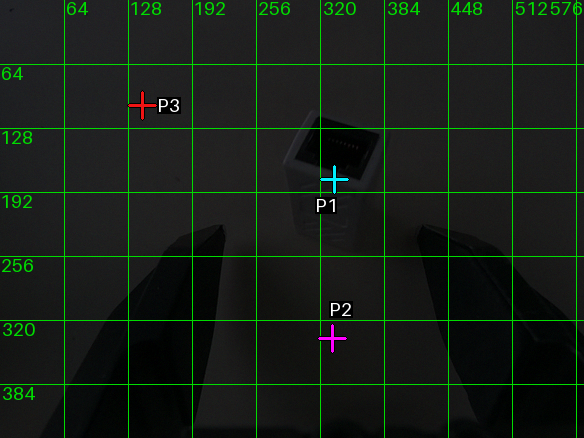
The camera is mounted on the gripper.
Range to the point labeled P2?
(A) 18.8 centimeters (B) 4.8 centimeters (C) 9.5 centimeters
C
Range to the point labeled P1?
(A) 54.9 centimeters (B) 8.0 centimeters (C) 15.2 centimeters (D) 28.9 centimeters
B
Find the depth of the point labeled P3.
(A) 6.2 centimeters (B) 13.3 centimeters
B
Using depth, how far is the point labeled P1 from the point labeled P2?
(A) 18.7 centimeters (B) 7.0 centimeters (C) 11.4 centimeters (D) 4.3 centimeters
D
